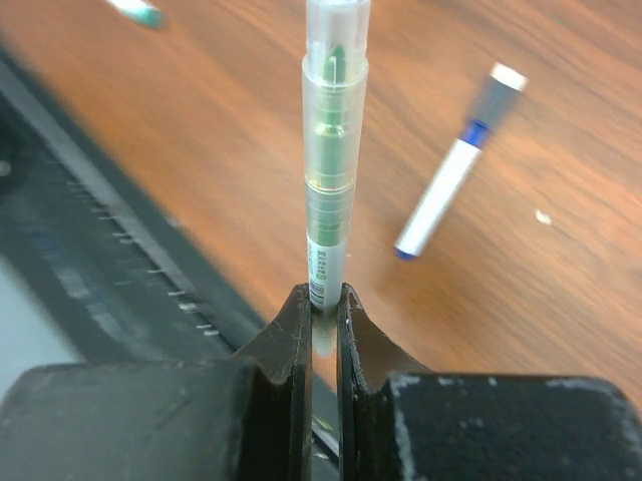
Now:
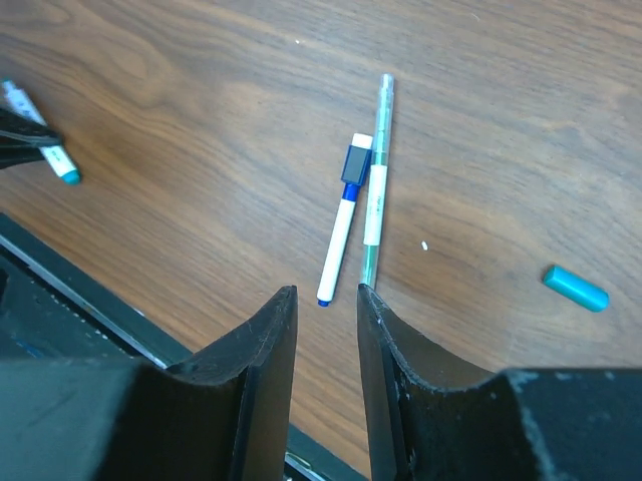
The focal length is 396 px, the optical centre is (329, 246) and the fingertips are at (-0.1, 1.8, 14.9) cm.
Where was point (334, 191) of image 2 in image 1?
[449, 131]
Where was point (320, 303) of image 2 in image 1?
[400, 254]
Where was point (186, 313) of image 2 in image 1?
[226, 232]
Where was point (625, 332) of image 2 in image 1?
out of view
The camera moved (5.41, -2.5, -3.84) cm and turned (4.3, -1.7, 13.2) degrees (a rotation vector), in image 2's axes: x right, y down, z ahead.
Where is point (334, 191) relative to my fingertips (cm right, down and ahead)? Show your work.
In image 1: (449, 131)
Lens distortion: small
Without the rotation = (449, 131) rotated by (-4.3, 1.7, -13.2) degrees = (433, 136)
Shift in x = 433 - 334 = 99 px
Pixels from centre = 433 - 329 = 104 px
Depth = (focal length × move right - pixels from centre × move ahead) / shift = (396 × 5.41 - 104 × (-3.84)) / 99 = (2142.36 - (-399.36)) / 99 = 2541.72 / 99 = 25.7 cm
Right of the camera = (x - centre x) × depth / focal length = (334 - 329) × 25.7 / 396 = 0.3 cm
Down from the camera = (y - centre y) × depth / focal length = (191 - 246) × 25.7 / 396 = -3.6 cm
From the fingertips = (right, down, depth) - fingertips = (0.3, -3.6, 25.7) - (-0.1, 1.8, 14.9) = (0.4, -5.4, 10.8) cm
Between the fingers? no
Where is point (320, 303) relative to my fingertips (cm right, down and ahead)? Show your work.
In image 1: (400, 254)
Lens distortion: small
Without the rotation = (400, 254) rotated by (-4.3, 1.7, -13.2) degrees = (416, 266)
Shift in x = 416 - 320 = 96 px
Pixels from centre = 416 - 329 = 87 px
Depth = (focal length × move right - pixels from centre × move ahead) / shift = (396 × 5.41 - 87 × (-3.84)) / 96 = (2142.36 - (-334.08)) / 96 = 2476.44 / 96 = 25.8 cm
Right of the camera = (x - centre x) × depth / focal length = (320 - 329) × 25.8 / 396 = -0.6 cm
Down from the camera = (y - centre y) × depth / focal length = (303 - 246) × 25.8 / 396 = 3.7 cm
From the fingertips = (right, down, depth) - fingertips = (-0.6, 3.7, 25.8) - (-0.1, 1.8, 14.9) = (-0.5, 1.9, 10.9) cm
Between the fingers? no
